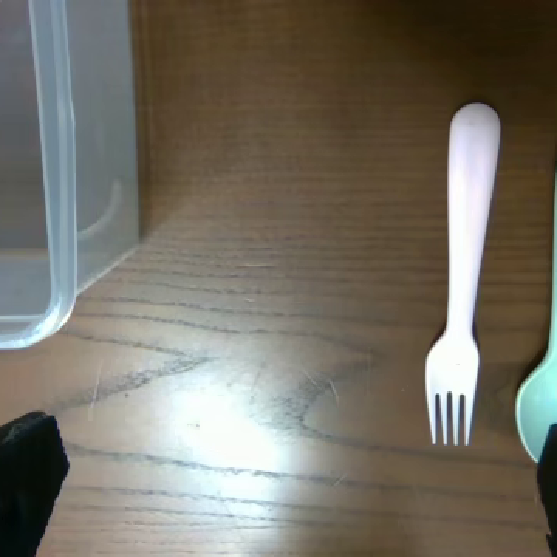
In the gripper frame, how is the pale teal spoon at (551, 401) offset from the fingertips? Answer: Right 4.9 in / down 3.4 in / forward 5.0 in
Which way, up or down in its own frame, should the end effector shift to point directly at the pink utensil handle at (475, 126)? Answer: Up
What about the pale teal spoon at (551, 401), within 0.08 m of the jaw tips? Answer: No
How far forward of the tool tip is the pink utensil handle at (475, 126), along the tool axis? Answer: 6.1 in
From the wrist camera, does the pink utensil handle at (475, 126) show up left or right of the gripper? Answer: Right
